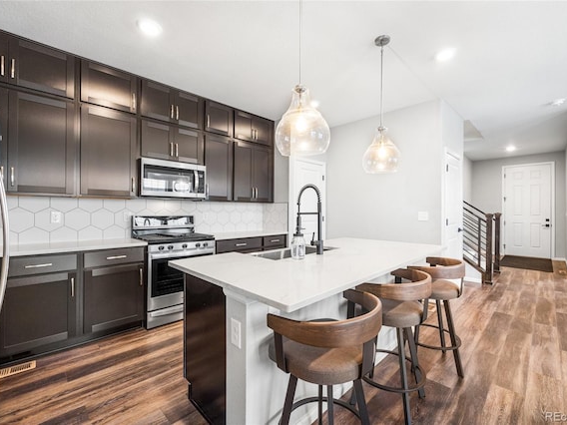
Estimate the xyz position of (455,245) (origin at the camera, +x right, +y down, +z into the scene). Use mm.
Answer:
(2533, 491, 4117)

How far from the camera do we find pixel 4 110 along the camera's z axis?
236cm

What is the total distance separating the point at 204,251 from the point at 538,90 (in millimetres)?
4394

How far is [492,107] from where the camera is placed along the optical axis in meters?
3.86

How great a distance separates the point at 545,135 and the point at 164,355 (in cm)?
708

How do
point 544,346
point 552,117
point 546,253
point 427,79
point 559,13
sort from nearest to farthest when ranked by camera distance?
point 559,13
point 544,346
point 427,79
point 552,117
point 546,253

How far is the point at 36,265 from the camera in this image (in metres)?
2.34

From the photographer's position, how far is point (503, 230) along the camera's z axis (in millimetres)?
7333

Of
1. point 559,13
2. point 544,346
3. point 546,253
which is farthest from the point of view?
point 546,253

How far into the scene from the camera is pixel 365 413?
3.86ft

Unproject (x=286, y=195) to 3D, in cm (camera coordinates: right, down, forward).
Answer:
(6, -27, 446)

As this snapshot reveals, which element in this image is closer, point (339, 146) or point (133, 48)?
point (133, 48)

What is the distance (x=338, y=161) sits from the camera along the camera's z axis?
474 cm

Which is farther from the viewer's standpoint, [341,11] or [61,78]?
[61,78]

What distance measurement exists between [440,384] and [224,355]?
61.6 inches

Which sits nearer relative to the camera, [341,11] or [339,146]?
[341,11]

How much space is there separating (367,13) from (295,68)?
3.14 ft

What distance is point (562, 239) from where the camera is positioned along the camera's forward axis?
650 centimetres

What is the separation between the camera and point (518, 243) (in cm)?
708

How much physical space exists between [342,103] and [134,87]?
2.48 metres

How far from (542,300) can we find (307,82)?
4.19 meters

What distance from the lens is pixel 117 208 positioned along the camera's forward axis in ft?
10.7

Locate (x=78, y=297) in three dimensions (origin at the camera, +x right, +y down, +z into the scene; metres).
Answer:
(-1.80, 0.75, 2.55)
